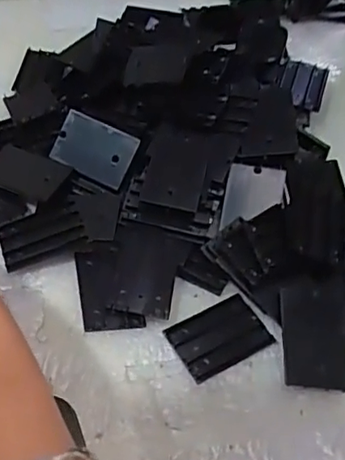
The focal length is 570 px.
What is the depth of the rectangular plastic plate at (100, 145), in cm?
38.5
